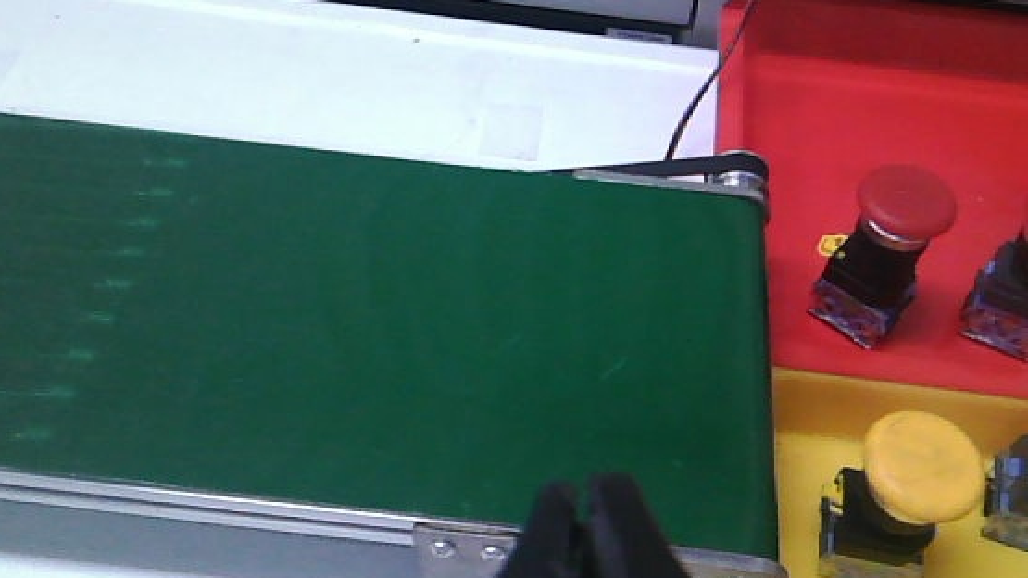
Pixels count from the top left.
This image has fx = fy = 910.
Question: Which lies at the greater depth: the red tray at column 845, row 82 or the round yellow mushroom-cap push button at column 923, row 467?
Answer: the red tray

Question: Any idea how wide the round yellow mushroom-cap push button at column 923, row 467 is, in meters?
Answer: roughly 0.037 m

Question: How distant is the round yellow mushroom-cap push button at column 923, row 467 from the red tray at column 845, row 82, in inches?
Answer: roughly 11.5 in

